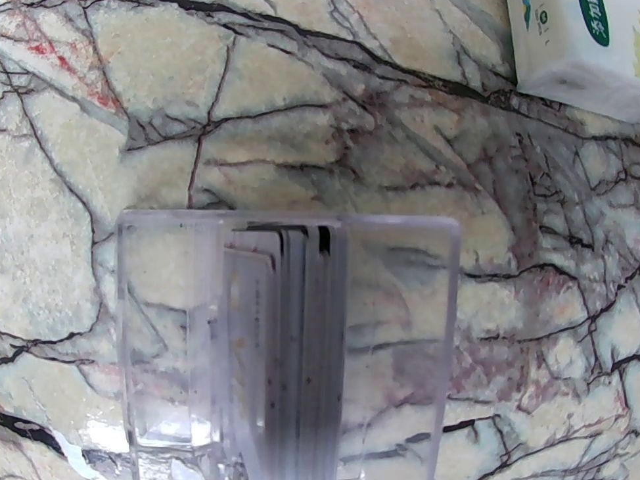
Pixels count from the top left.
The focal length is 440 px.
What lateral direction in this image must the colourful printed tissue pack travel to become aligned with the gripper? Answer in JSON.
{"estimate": "left"}

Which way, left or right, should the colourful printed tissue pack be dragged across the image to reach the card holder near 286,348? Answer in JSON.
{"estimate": "left"}

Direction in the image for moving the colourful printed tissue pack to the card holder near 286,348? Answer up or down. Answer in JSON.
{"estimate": "down"}

